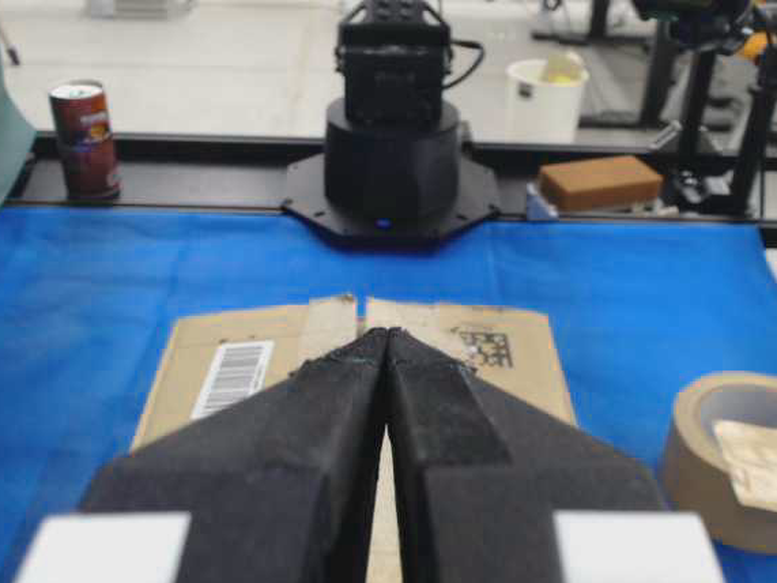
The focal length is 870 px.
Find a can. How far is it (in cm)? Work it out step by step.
Position in the image: (85, 136)
Edges: (74, 81), (96, 203)
Apparent span = √((96 − 74)² + (203 − 81)²) = 124 px
Physical span ≈ 12.2 cm
Distance from the camera = focal length × physical span / apparent span = 870 × 12.2 / 124 = 85.6 cm
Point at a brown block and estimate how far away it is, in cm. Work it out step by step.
Position in the image: (600, 181)
Edges: (542, 189), (661, 178)
Apparent span = √((661 − 542)² + (189 − 178)²) = 120 px
Physical span ≈ 11.9 cm
Distance from the camera = focal length × physical span / apparent span = 870 × 11.9 / 120 = 86.3 cm
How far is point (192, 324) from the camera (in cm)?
46.4
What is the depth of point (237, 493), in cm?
7.1
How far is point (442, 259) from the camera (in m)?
0.744
